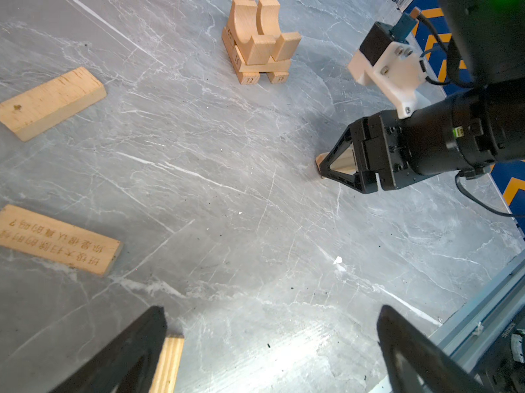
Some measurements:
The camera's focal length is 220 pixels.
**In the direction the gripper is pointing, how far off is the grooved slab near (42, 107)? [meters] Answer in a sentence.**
In the gripper's forward direction, the gap from the tips to the grooved slab near (42, 107) measures 0.133 meters.

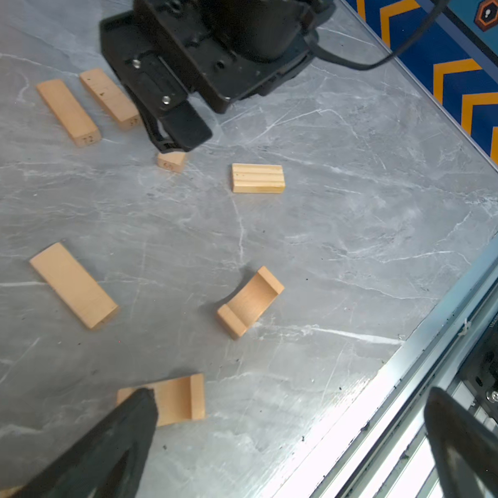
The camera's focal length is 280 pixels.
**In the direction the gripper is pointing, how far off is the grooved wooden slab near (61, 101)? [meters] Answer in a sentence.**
In the gripper's forward direction, the gap from the tips to the grooved wooden slab near (61, 101) measures 0.261 meters.

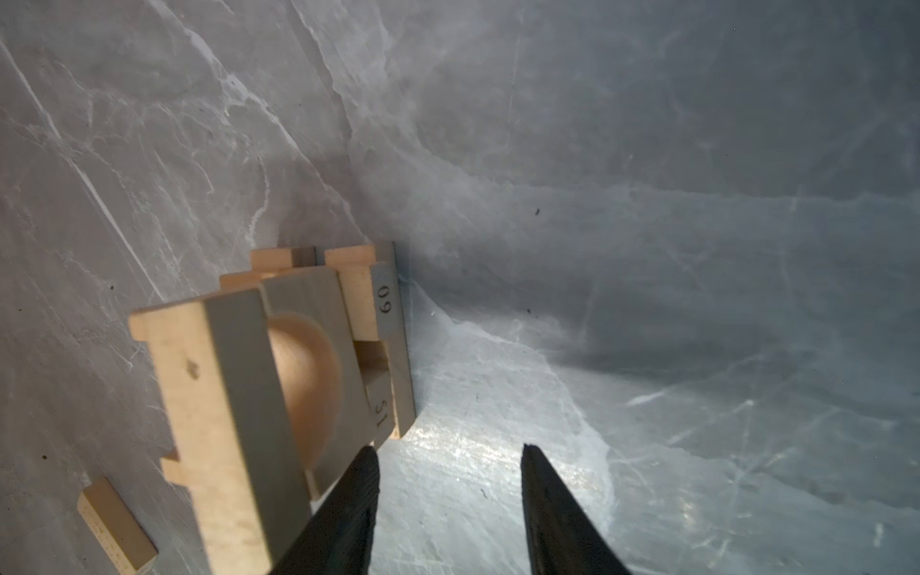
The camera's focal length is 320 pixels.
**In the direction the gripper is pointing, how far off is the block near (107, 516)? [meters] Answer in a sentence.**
In the gripper's forward direction, the gap from the tips to the block near (107, 516) measures 0.086 meters.

